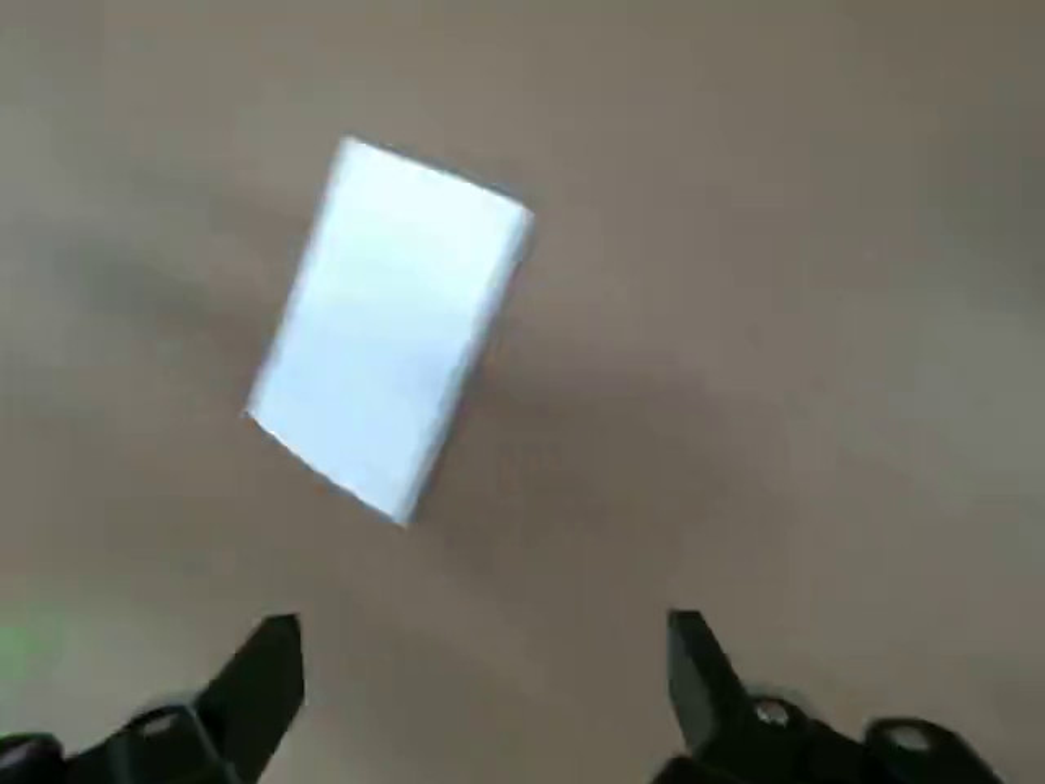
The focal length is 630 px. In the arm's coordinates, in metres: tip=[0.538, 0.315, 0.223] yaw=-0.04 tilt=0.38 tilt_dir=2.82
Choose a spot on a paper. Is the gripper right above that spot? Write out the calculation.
Paper: pixel (394, 325)
Where the gripper would land: (649, 485)
Error right in the image ≈ -0.165 m
Error up in the image ≈ 0.097 m
Image right, in the arm's axes = (cos(yaw), sin(yaw)) = (cos(-0.04), sin(-0.04)) = (0.999, -0.040)
Image up, in the arm's axes = (-sin(yaw), cos(yaw)) = (0.040, 0.999)
Move = error right × image right + error up × image up = -0.165 × (0.999, -0.040) + 0.097 × (0.040, 0.999) = (-0.161, 0.104) m
New position = tip + move = (0.538, 0.315) + (-0.161, 0.104) = (0.377, 0.419) m
Length of the move = √((-0.161)² + 0.104²) = 0.192 m
Lined up (within 0.02 m)? 0.192 ≥ 0.02, so no
